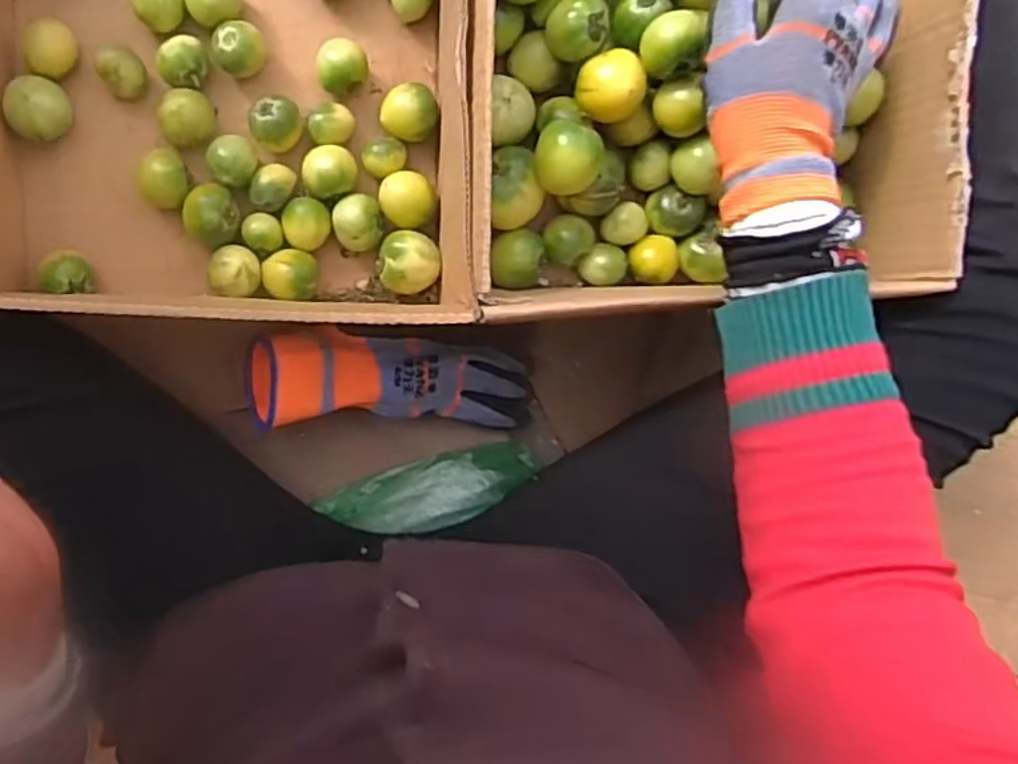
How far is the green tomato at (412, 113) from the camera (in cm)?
48.0
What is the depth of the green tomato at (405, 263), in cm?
49.6
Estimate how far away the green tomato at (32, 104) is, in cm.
45.6
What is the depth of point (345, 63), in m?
0.46
